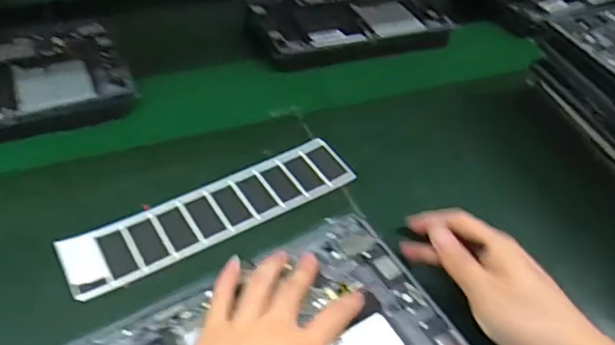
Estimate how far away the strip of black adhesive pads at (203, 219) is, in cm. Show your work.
Endpoints: (65, 273), (345, 162)
True size ≈ 27.4 cm
Size in pixels = √((345 − 65)² + (273 − 162)²) = 301 px
Focal length ≈ 530 px
Distance = focal length × true size ÷ size in pixels = 530 × 27.4 ÷ 301 = 48.2 cm
